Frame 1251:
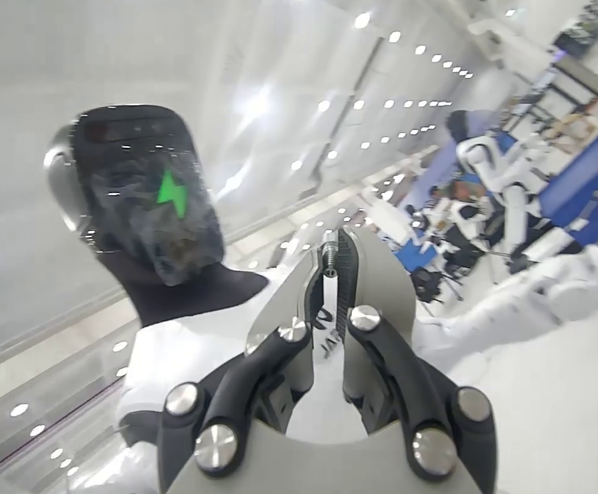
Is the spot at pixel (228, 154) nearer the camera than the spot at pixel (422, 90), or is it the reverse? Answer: the spot at pixel (228, 154)
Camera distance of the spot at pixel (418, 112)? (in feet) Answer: approx. 24.5 ft
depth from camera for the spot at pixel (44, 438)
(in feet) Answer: approx. 14.9 ft
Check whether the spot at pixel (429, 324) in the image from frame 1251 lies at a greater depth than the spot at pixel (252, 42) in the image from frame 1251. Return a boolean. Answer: false
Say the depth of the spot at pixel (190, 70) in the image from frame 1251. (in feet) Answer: approx. 12.0 ft
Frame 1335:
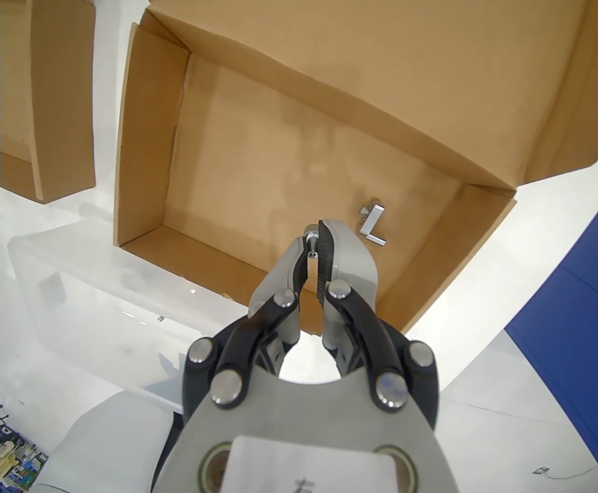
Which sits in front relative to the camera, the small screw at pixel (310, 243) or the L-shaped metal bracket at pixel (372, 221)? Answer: the small screw
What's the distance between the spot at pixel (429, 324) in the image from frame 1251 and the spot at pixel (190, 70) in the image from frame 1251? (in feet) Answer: approx. 13.6 ft
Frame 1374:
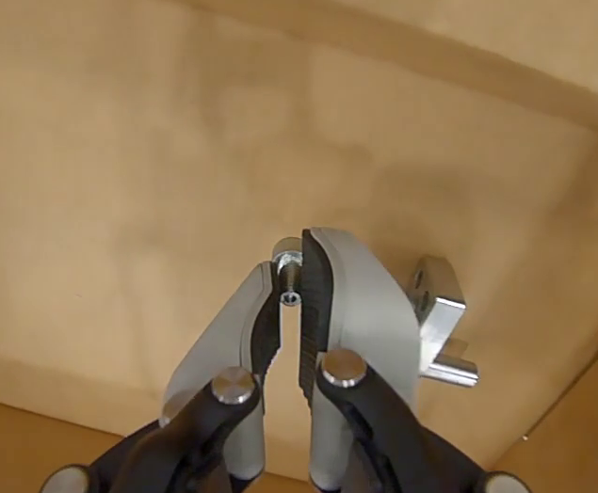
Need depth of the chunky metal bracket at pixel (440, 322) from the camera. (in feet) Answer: approx. 0.5 ft
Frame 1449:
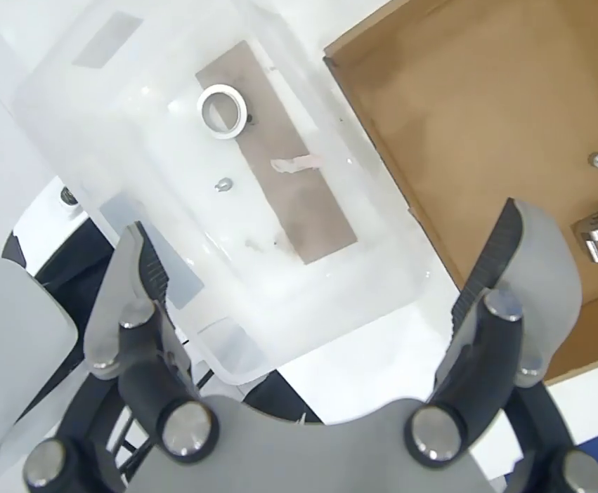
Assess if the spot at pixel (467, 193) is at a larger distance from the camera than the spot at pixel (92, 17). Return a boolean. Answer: true
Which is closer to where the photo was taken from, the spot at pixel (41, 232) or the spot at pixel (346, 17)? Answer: the spot at pixel (346, 17)
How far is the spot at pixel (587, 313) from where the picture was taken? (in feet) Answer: approx. 1.0 ft
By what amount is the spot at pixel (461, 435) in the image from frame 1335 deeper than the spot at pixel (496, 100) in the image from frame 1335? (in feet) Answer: approx. 4.1 ft
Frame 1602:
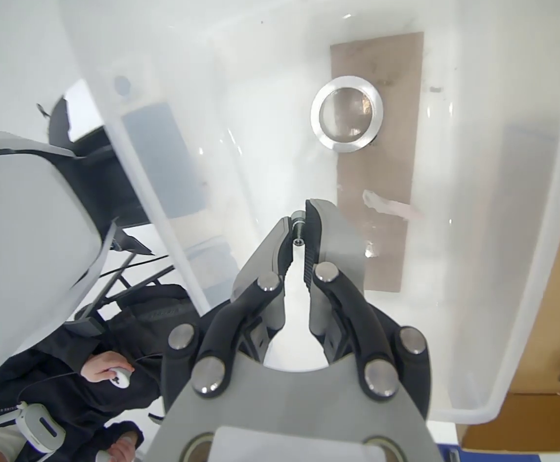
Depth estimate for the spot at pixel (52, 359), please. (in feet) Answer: approx. 2.4 ft
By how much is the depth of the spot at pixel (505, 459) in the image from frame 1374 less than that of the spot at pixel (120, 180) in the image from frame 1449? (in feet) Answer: 0.3 ft
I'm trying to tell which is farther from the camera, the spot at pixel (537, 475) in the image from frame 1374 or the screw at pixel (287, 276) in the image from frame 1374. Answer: the spot at pixel (537, 475) in the image from frame 1374
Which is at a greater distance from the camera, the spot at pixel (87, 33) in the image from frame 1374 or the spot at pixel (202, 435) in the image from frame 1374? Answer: the spot at pixel (87, 33) in the image from frame 1374
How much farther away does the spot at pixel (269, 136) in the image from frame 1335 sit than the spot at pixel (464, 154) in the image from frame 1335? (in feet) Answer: approx. 0.2 ft
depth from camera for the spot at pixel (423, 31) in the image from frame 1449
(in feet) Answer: approx. 0.8 ft
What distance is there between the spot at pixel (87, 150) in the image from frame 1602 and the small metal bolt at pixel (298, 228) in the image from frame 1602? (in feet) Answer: approx. 2.7 ft
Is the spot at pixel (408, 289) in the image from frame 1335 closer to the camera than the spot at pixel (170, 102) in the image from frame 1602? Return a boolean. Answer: false
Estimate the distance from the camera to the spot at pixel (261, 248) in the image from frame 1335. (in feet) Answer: approx. 0.9 ft
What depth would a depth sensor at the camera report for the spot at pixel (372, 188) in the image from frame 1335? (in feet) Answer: approx. 0.8 ft
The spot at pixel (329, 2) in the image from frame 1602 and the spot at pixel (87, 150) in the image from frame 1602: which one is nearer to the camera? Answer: the spot at pixel (329, 2) in the image from frame 1602
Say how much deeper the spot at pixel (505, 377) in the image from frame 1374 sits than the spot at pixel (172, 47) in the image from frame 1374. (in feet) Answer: approx. 0.2 ft
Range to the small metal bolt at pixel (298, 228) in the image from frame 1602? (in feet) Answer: approx. 0.4 ft
